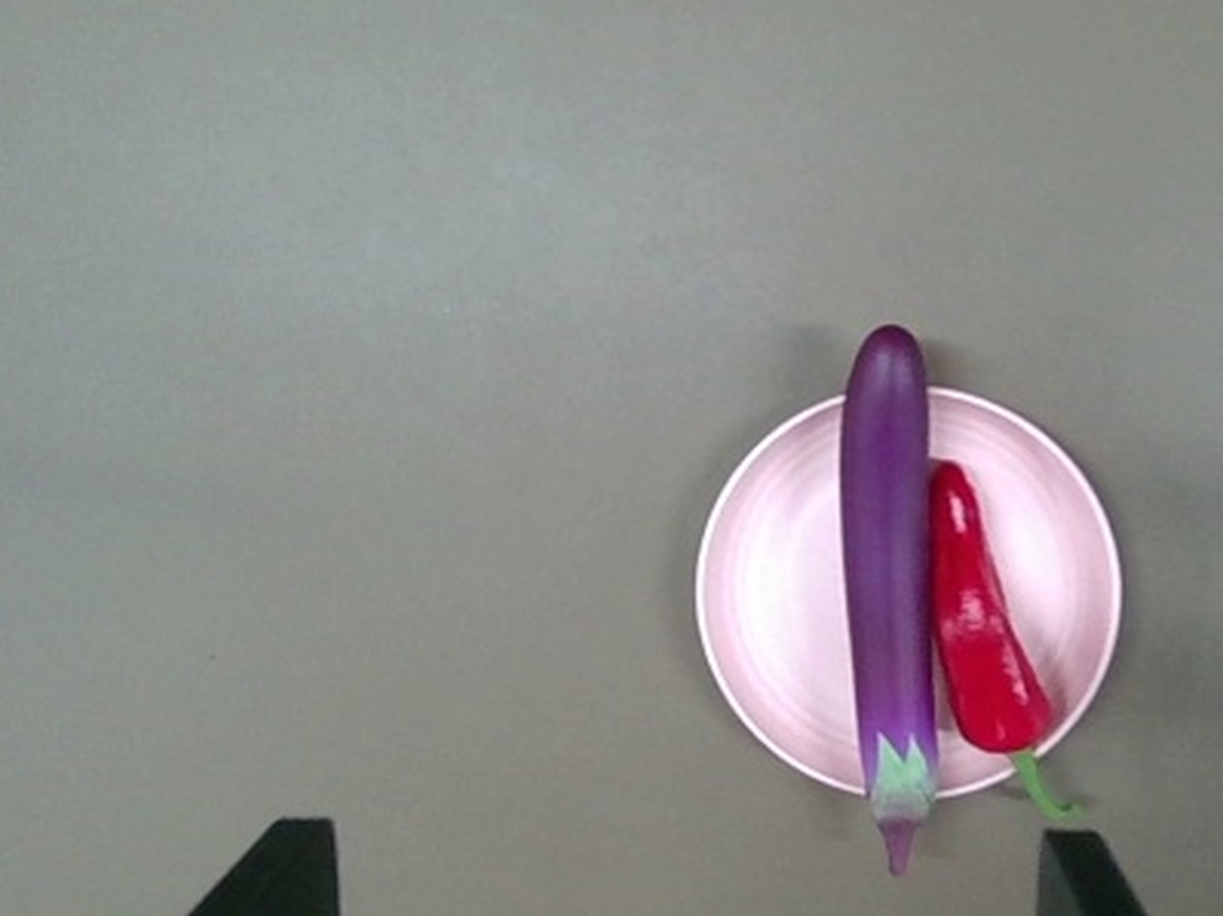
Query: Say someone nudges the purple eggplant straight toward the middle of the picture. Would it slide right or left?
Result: left
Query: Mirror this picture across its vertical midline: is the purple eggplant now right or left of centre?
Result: left
